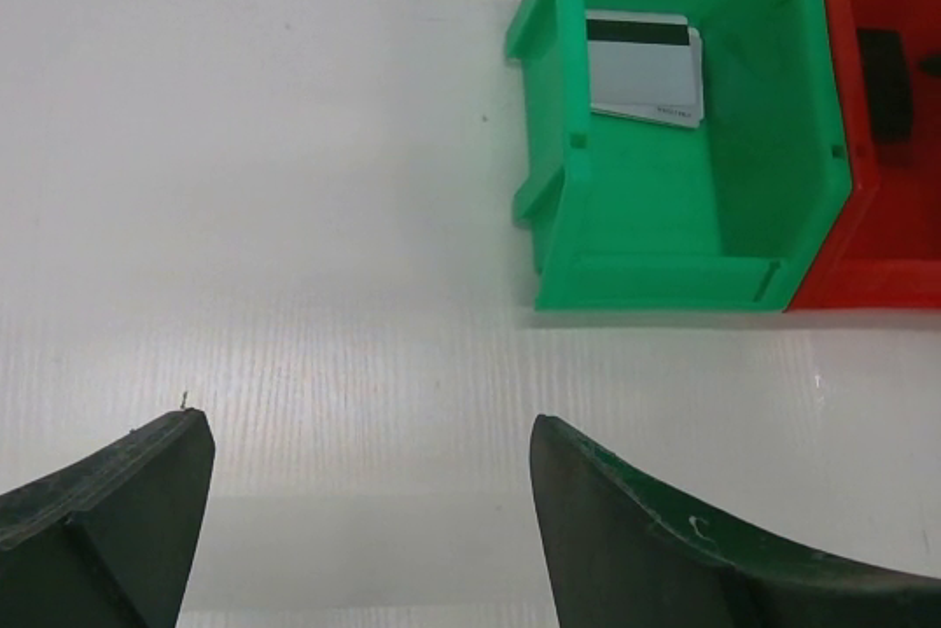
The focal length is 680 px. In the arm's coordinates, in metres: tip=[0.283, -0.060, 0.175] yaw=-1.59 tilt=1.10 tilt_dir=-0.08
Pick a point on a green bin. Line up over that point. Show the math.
Green bin: at (651, 217)
Going straight down, the gripper lands at: (339, 453)
Offset right in the image ≈ 0.155 m
Offset up in the image ≈ 0.120 m
Image right, in the arm's axes = (cos(yaw), sin(yaw)) = (cos(-1.59), sin(-1.59)) = (-0.019, -1.000)
Image up, in the arm's axes = (-sin(yaw), cos(yaw)) = (1.000, -0.019)
Move = offset right · image right + offset up · image up = 0.155 · (-0.019, -1.000) + 0.120 · (1.000, -0.019) = (0.117, -0.157) m
New position = tip + move = (0.283, -0.060) + (0.117, -0.157) = (0.400, -0.217) m
Length of the move = √(0.117² + (-0.157)²) = 0.196 m
Lined up before the move (within 0.02 m)? 0.196 ≥ 0.02, so no
